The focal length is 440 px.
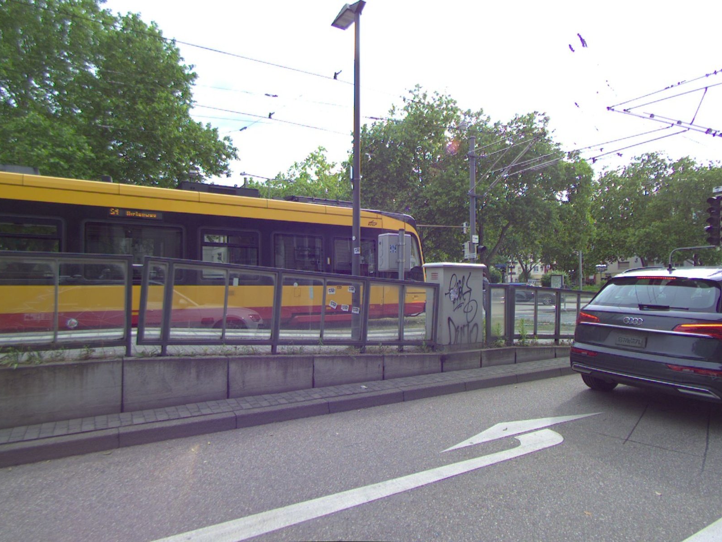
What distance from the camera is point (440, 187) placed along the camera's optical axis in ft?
132

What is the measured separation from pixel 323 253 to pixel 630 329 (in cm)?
795

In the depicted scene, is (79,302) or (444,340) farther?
(79,302)

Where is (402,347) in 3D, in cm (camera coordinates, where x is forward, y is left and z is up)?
(621, -57, -103)

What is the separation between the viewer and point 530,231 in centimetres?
5134

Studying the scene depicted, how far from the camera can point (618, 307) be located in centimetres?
523

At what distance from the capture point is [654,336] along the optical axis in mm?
4741

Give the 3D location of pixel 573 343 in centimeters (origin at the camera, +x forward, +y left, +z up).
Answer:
(557, -262, -86)

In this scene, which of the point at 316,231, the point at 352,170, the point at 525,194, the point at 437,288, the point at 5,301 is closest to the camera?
the point at 352,170

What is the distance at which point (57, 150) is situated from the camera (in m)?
22.6

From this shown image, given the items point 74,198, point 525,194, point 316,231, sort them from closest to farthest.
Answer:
point 74,198 < point 316,231 < point 525,194

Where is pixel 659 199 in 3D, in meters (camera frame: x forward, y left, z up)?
(67.82, -44.49, 10.16)

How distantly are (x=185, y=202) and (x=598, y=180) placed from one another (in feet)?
269

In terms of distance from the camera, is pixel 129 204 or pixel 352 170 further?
pixel 129 204

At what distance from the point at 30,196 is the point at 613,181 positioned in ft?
271

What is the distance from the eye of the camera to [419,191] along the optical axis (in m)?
44.5

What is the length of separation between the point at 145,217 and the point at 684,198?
251 feet

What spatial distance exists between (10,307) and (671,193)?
79.4 metres

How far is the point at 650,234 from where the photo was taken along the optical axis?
6684cm

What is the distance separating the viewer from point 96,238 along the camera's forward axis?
9132 mm

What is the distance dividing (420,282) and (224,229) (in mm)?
5980

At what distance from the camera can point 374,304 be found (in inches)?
503

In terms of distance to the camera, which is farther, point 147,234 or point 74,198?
point 147,234
